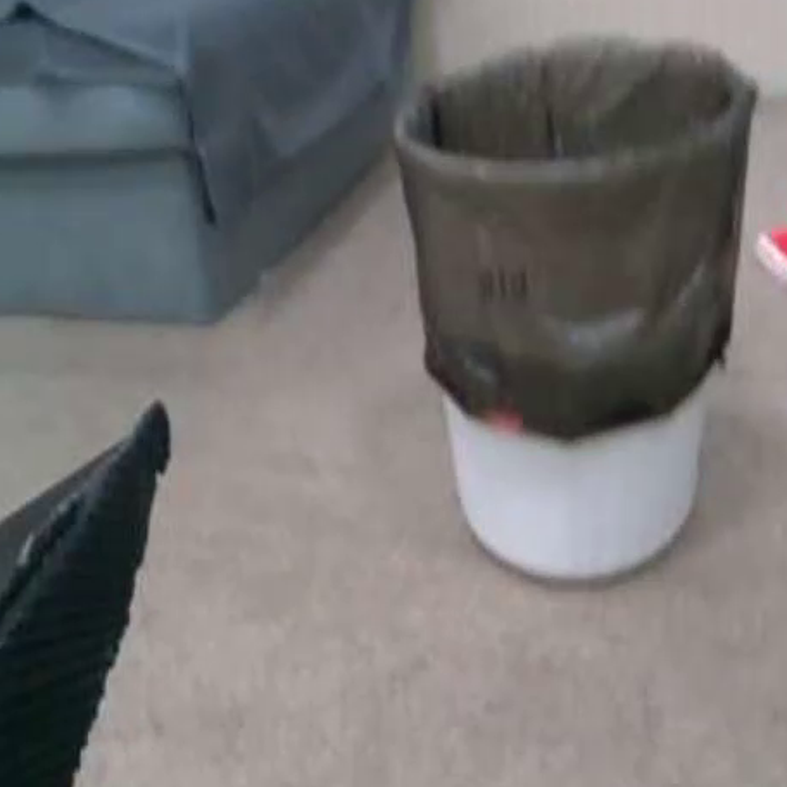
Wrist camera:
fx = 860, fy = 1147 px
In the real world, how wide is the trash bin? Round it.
roughly 9 inches

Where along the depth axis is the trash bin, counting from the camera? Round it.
roughly 21 inches

